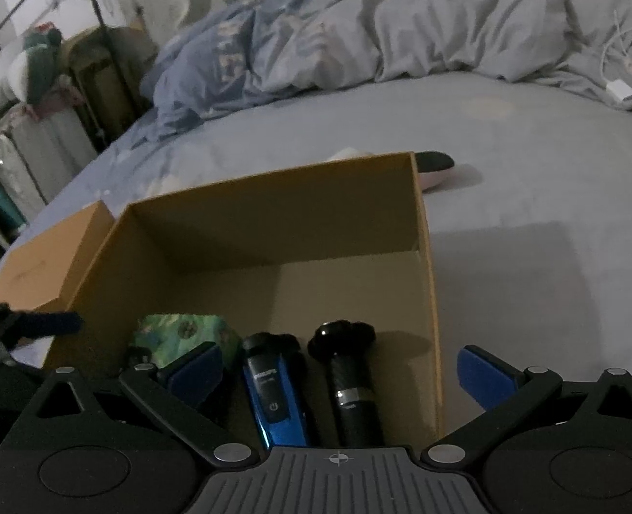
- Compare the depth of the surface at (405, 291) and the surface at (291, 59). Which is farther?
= surface at (291, 59)
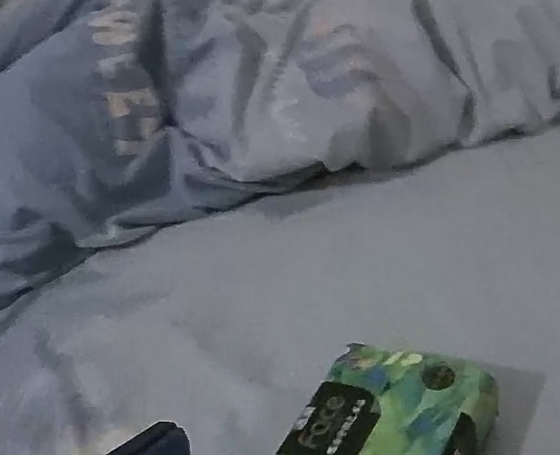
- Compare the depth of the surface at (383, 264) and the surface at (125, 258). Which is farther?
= surface at (125, 258)
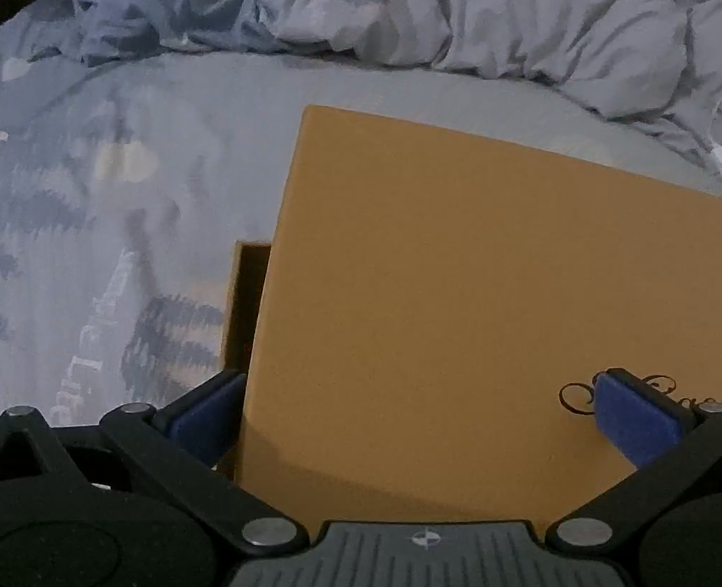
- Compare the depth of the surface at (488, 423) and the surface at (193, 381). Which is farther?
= surface at (193, 381)
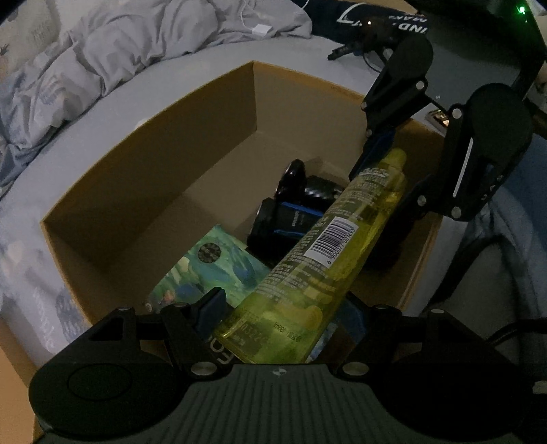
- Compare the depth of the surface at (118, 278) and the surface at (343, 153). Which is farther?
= surface at (343, 153)
